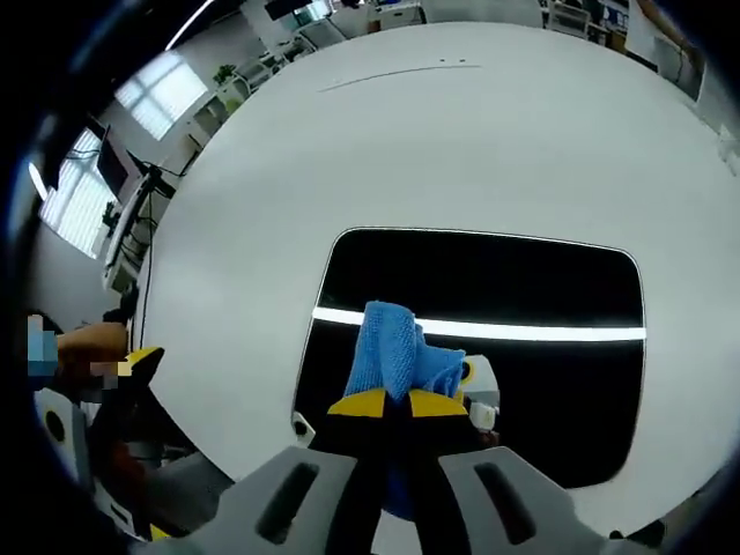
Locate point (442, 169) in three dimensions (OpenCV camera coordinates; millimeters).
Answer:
(48, -90, 176)

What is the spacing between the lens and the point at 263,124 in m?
0.35

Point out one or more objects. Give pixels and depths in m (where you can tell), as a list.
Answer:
- blue cloth (399, 359): 0.104 m
- mirror (487, 290)

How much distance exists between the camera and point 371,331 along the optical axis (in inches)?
4.62

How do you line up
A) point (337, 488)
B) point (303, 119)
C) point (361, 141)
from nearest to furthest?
point (337, 488) < point (361, 141) < point (303, 119)

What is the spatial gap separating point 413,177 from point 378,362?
0.469ft

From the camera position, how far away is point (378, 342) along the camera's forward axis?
0.11 metres

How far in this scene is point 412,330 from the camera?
0.11 meters

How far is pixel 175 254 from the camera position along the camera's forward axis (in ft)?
0.92

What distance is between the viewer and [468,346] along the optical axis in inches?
4.92

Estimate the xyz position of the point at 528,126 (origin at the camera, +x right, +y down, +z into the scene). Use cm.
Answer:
(14.3, -15.1, 16.9)

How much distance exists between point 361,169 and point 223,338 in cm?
19.7

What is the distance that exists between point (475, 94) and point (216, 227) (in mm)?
351

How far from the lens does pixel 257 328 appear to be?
17.4 cm

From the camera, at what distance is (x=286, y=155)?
0.827 ft

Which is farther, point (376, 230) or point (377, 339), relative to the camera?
point (376, 230)

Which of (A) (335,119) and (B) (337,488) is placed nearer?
(B) (337,488)

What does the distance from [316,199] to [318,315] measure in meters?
0.11
